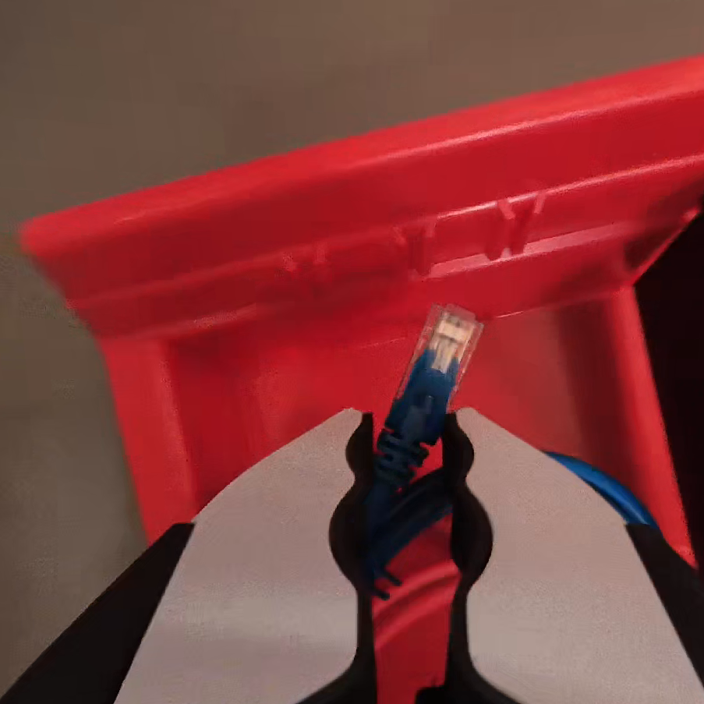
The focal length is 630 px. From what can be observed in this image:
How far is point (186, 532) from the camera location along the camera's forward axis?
3.66 inches

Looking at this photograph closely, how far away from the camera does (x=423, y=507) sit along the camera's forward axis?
13.7 cm

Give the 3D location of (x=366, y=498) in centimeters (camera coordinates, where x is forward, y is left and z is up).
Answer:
(13.5, -0.4, -3.4)

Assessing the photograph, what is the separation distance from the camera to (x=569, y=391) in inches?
7.88

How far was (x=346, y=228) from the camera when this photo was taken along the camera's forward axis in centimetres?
13.1

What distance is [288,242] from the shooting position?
0.132m

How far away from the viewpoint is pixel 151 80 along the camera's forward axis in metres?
0.230

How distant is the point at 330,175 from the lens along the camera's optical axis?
0.113 metres

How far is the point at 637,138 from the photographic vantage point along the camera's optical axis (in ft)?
0.391

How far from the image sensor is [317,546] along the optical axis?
8.8 cm
